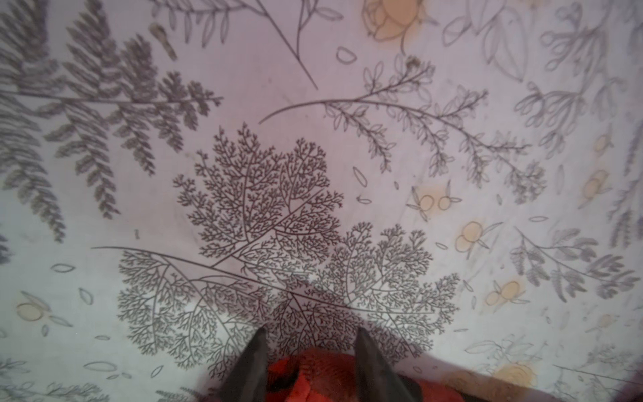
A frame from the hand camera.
I'm wondering how far point x=192, y=303 is from point x=363, y=119. [centimetres] Digits only.
9
Give the depth of point x=418, y=23 relative to the camera. [centimetres] Digits only.
8
From where this photo was taken, how far away is point x=194, y=286? [centimetres] Digits only.
9
Where along the depth axis is point x=192, y=303, counting from the camera? [centimetres] Digits only.
9
Now find how far point x=524, y=160 is from point x=418, y=23. [centimetres] Digits only.
7
How much distance separates the camera from point x=363, y=119? [centimetres] Digits only.
8
Can you measure point x=65, y=298 to point x=194, y=286? [centimetres] Digits only.
4
